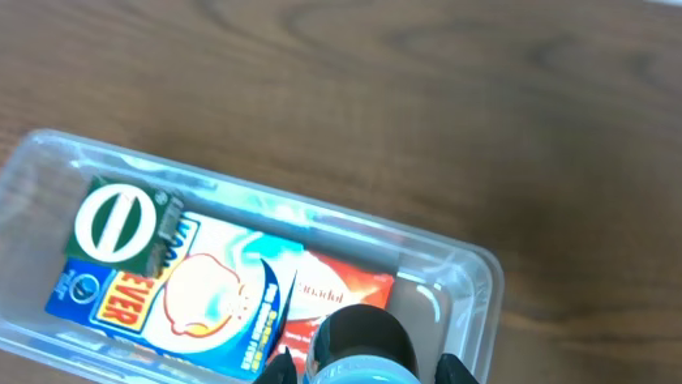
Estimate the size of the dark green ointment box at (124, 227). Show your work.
Physical span ≈ 6.0 cm
Opposite edges: (114, 267), (135, 185)
Span in the image = √((135 − 114)² + (267 − 185)²) = 85 px
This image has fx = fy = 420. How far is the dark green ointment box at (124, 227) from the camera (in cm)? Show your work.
Distance from the camera = focal length × physical span ÷ span in the image = 420 × 6.0 ÷ 85 = 29.6 cm
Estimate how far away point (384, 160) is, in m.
0.372
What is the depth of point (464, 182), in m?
0.365
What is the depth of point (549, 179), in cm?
36.5
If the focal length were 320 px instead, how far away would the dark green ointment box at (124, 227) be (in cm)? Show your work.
Distance from the camera = focal length × physical span ÷ span in the image = 320 × 6.0 ÷ 85 = 22.6 cm
